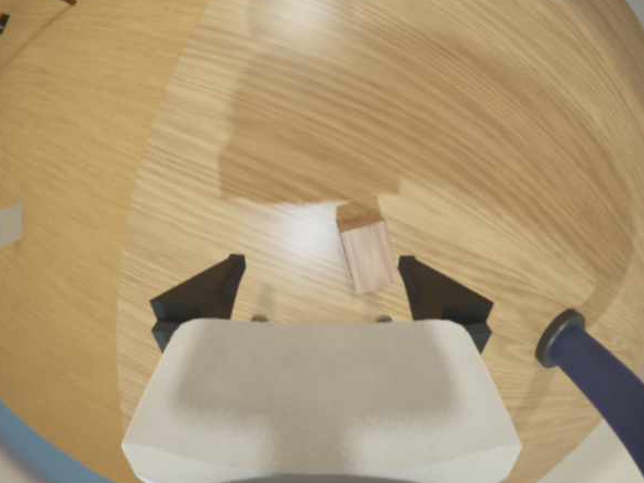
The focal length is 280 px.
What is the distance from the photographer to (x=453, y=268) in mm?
232

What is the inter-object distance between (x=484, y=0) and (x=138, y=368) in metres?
0.517

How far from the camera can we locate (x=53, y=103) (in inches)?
32.91

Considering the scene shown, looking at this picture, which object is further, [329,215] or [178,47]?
[178,47]

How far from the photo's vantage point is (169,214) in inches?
8.00

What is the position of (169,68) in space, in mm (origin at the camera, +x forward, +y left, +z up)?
(875, 627, 697)

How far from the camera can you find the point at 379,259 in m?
0.187

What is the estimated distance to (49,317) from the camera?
3.948ft

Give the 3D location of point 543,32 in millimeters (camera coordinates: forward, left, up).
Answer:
(162, -224, 209)

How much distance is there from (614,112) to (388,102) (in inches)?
12.89

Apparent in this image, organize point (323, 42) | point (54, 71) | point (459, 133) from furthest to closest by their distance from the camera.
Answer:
1. point (54, 71)
2. point (459, 133)
3. point (323, 42)

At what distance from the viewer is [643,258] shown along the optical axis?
0.263 metres

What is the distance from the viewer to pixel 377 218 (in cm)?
18.5

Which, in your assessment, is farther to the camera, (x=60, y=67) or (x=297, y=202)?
(x=60, y=67)

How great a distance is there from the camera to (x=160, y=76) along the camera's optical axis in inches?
34.70

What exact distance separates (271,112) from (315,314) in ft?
0.547

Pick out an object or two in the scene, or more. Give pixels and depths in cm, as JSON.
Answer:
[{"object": "block", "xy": [368, 250], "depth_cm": 18.4}]

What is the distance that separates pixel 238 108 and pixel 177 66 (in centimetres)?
6.6
